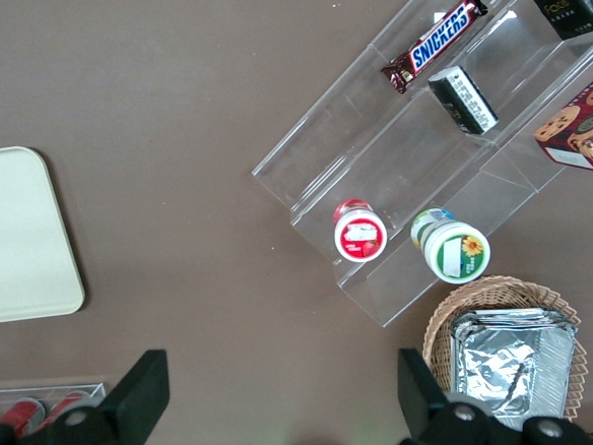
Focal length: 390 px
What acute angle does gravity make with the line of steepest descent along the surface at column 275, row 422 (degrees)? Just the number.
90
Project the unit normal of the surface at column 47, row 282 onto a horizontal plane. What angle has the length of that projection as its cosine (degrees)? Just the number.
90
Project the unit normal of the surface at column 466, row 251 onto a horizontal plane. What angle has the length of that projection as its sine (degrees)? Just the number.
2
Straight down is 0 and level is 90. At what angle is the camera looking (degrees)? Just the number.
15
